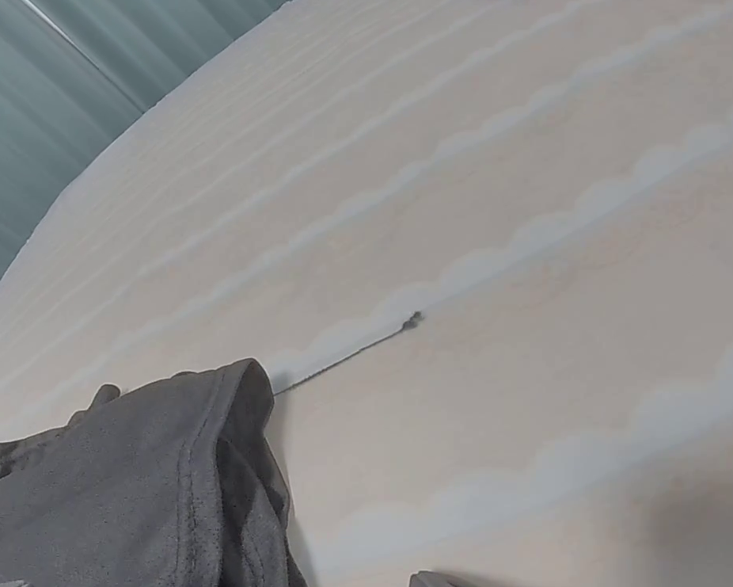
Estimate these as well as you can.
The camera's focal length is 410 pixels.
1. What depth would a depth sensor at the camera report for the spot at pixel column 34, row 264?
Approximately 61 centimetres
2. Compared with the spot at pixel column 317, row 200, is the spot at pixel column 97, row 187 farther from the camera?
Yep
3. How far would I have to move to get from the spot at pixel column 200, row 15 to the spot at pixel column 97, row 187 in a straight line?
Approximately 89 centimetres
